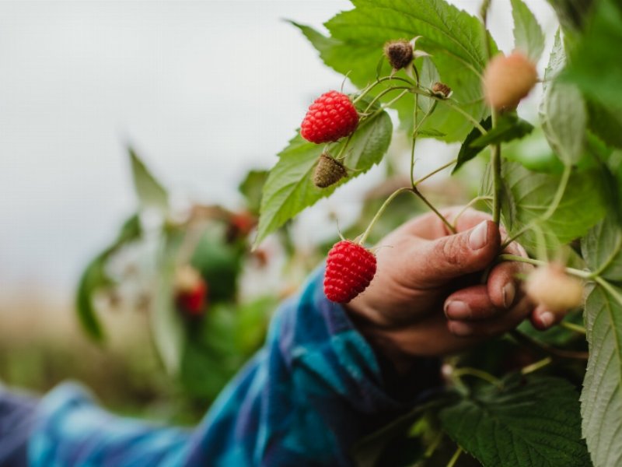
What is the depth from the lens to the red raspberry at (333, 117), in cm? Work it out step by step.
Edges: (301, 122), (359, 122)
Actual span across the line of sight ~ 2.6 cm
Span in the image = 359 - 301 = 58 px
Focal length ~ 580 px
Depth = focal length * actual span / span in the image = 580 * 2.6 / 58 = 26.0 cm
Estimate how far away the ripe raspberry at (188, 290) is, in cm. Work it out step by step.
Edges: (190, 265), (190, 315)
Actual span across the line of sight ~ 7.6 cm
Span in the image = 315 - 265 = 50 px
Depth = focal length * actual span / span in the image = 580 * 7.6 / 50 = 88.2 cm
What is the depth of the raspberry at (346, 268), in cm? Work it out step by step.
Edges: (345, 240), (345, 303)
Actual span across the line of sight ~ 3.0 cm
Span in the image = 303 - 240 = 63 px
Depth = focal length * actual span / span in the image = 580 * 3.0 / 63 = 27.6 cm
